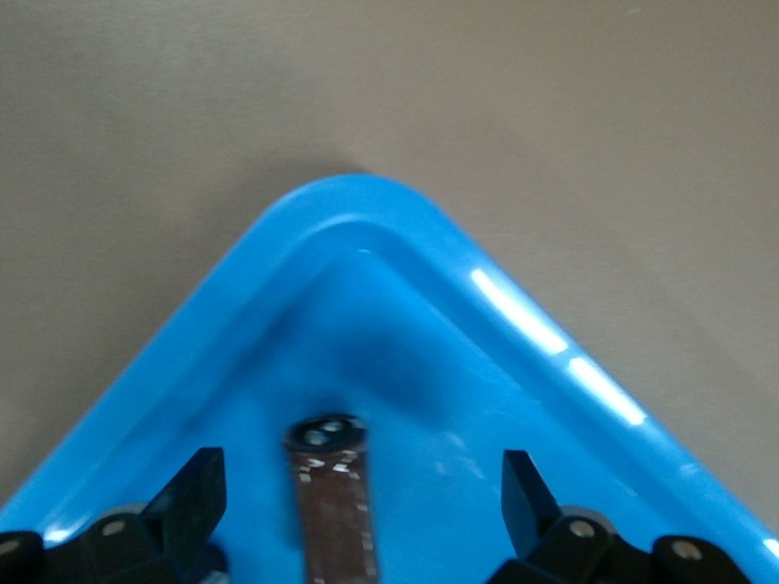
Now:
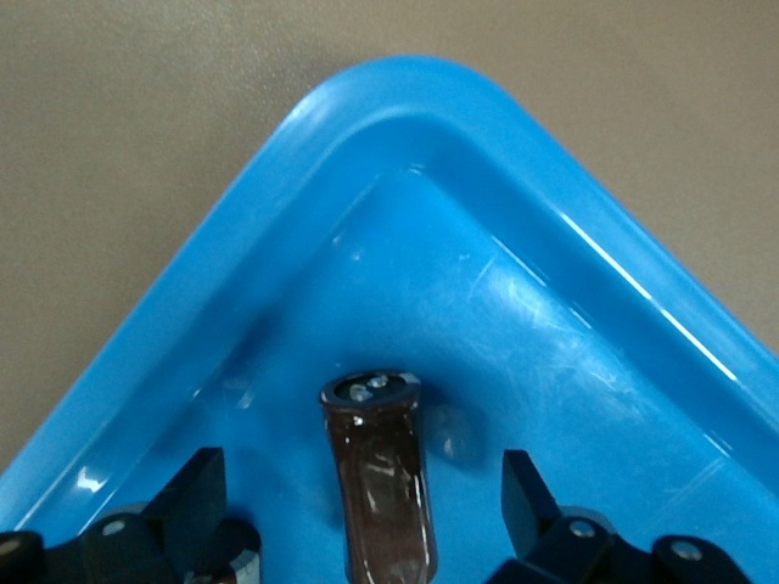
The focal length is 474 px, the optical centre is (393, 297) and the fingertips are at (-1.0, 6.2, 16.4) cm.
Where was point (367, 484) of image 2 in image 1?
[322, 514]
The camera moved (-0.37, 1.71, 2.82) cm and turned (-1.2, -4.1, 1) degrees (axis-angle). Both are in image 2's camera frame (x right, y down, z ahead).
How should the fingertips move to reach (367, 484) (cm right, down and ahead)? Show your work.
Same point in image 1: (322, 514)
Lens distortion: small, but the parallax is too slight for a reliable depth
Depth by eye ~ 12.8 cm
Right of the camera = (x - centre x) * depth / focal length = (367 - 393) * 12.8 / 474 = -0.7 cm
Down from the camera = (y - centre y) * depth / focal length = (484 - 297) * 12.8 / 474 = 5.0 cm
From the fingertips = (right, down, depth) - fingertips = (-0.7, 5.0, 12.8) - (-1.0, 6.2, 16.4) = (0.3, -1.2, -3.6) cm
Would the fingertips close on that exact spot? maybe
